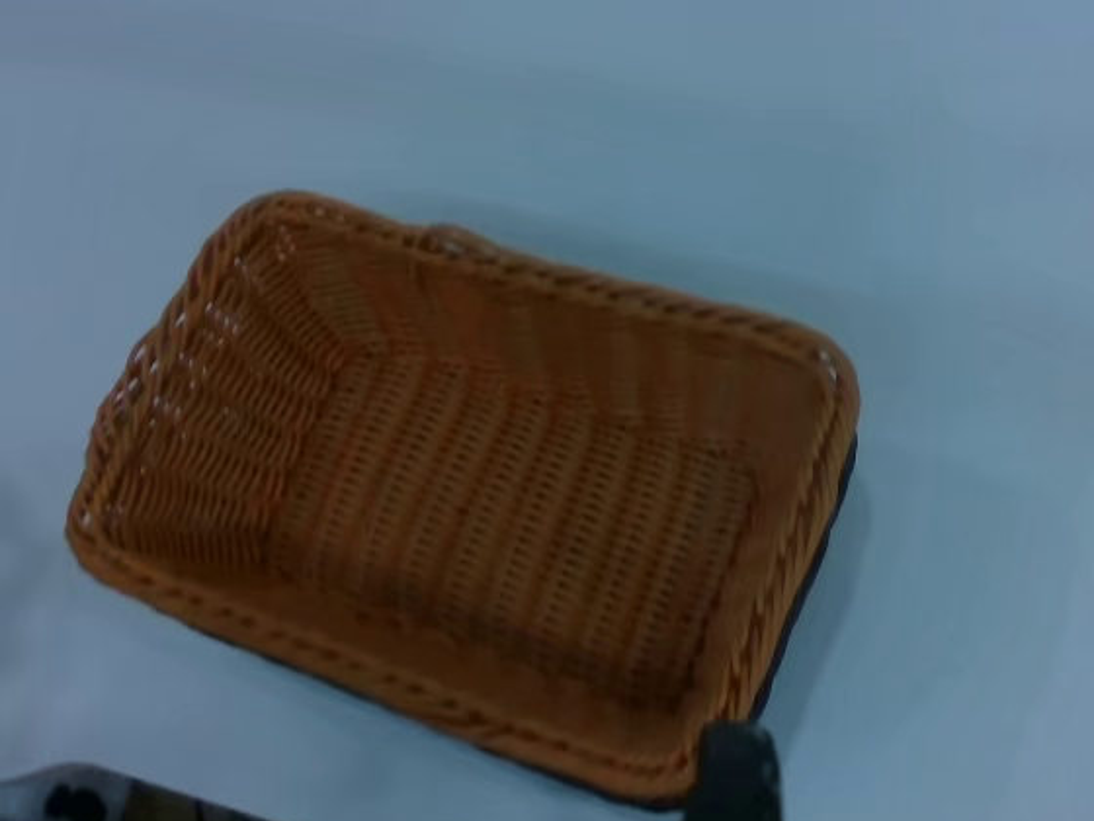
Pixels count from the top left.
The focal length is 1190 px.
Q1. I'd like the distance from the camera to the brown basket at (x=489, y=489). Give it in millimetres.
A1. 595 millimetres

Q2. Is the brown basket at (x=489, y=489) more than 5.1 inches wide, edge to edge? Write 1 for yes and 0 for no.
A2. 1

